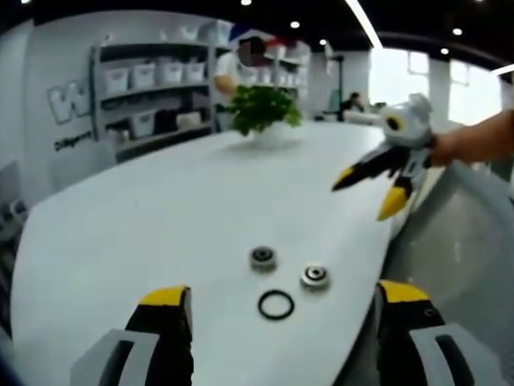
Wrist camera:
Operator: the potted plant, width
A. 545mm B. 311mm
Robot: B
